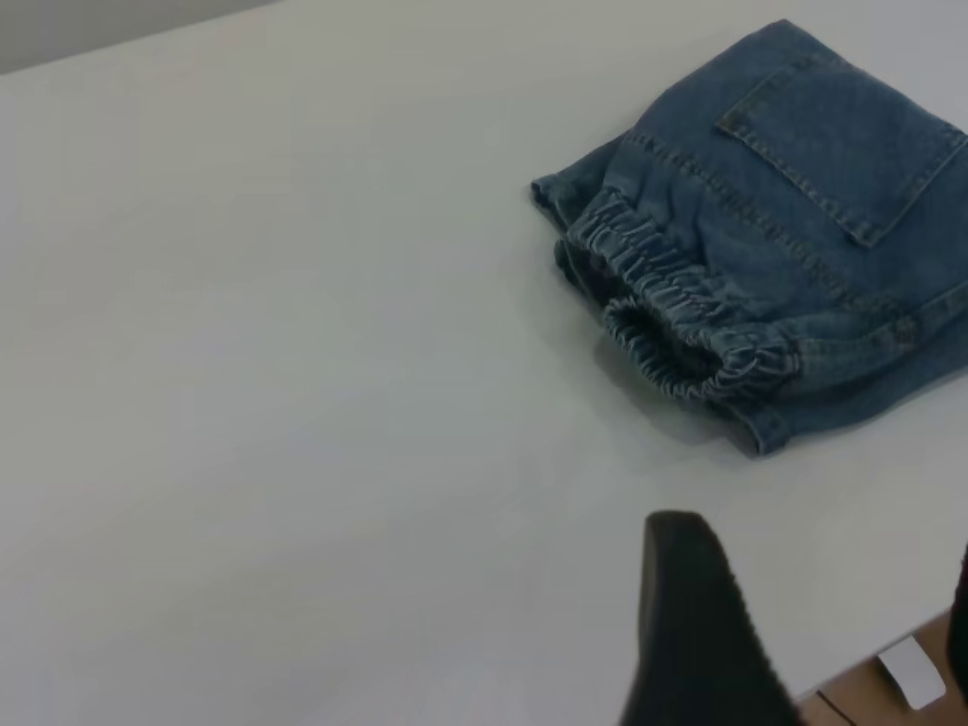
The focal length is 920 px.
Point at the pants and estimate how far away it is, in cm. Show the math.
Pixel: (788, 226)
Edge pixels: (680, 82), (899, 401)
Apparent size = sqrt((899 - 680)^2 + (401 - 82)^2) = 387 px
Real size ≈ 24.2 cm
Depth = focal length * real size / apparent size = 920 * 24.2 / 387 = 57.5 cm
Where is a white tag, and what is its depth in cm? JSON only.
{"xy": [912, 673], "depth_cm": 101.5}
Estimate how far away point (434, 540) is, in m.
0.480
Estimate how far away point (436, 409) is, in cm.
52.0
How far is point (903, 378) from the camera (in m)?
0.505
